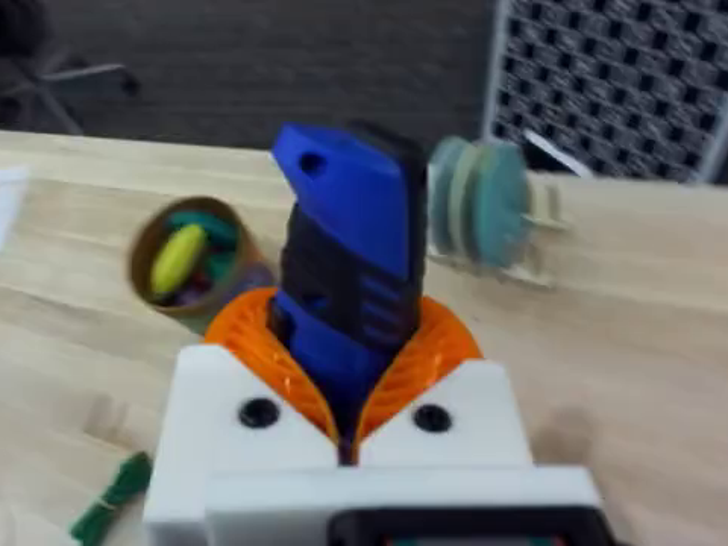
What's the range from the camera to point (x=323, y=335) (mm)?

About 160 mm.

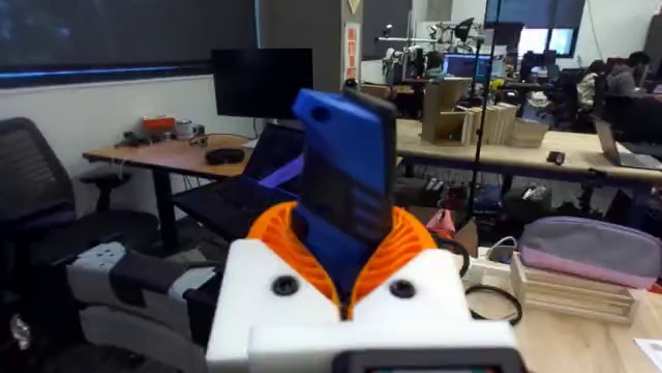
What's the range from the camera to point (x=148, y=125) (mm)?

About 1810 mm.

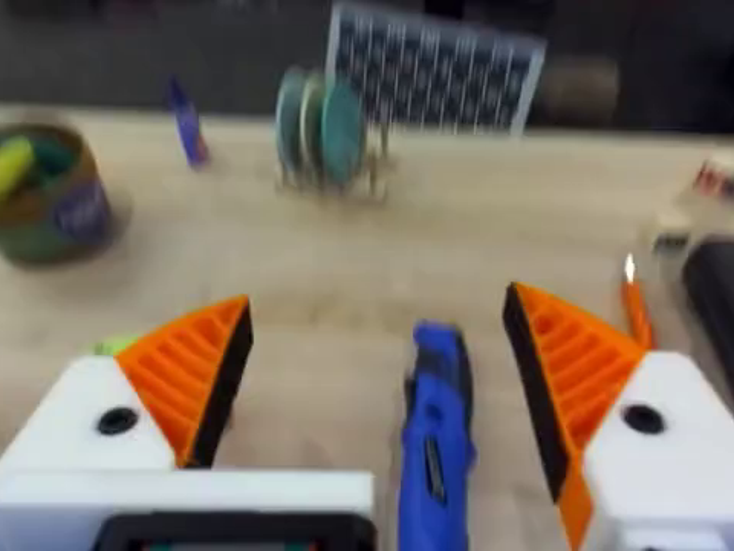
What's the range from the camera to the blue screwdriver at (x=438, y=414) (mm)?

About 428 mm.

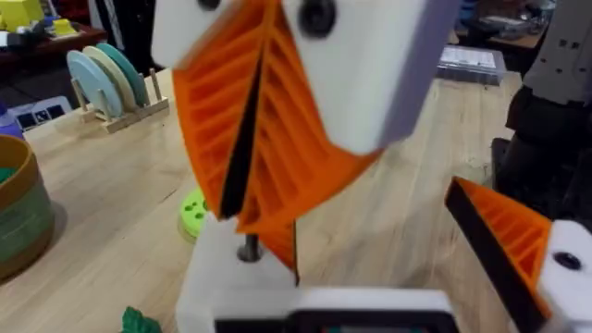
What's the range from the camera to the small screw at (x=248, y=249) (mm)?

About 110 mm.

